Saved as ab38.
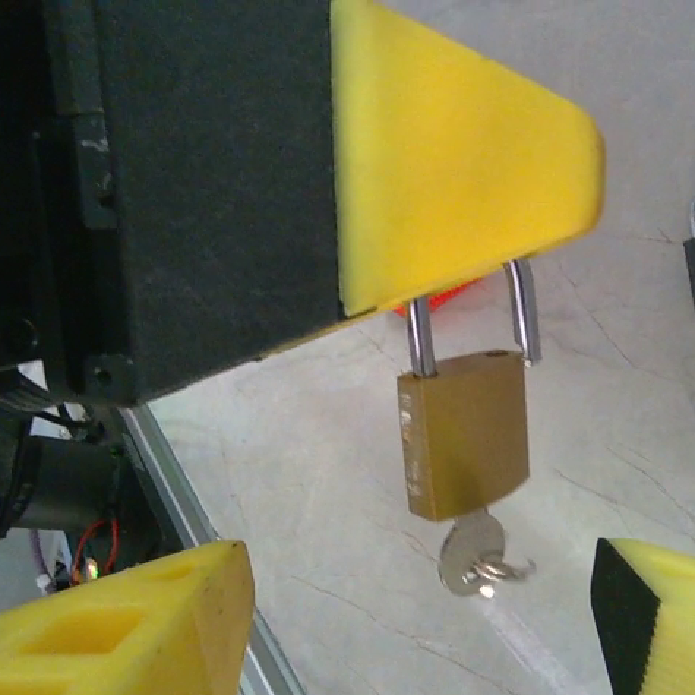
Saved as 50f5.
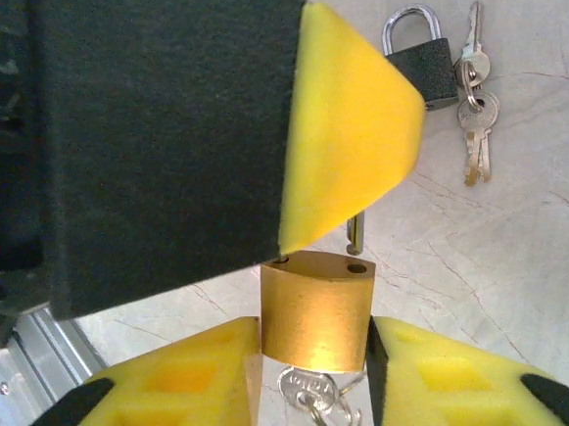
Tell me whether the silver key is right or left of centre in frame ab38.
Right
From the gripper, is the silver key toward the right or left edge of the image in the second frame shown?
Right
